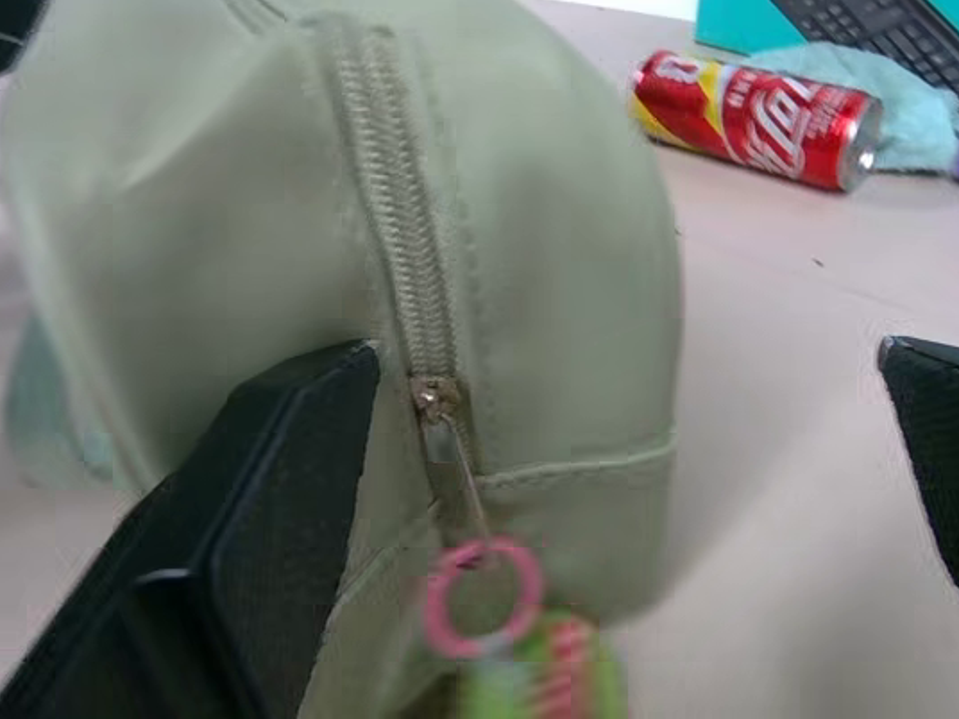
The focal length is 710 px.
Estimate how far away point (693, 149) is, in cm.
44.1
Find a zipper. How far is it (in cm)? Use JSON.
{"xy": [374, 111], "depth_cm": 9.2}
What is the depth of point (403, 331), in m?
0.10
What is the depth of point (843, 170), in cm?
38.5
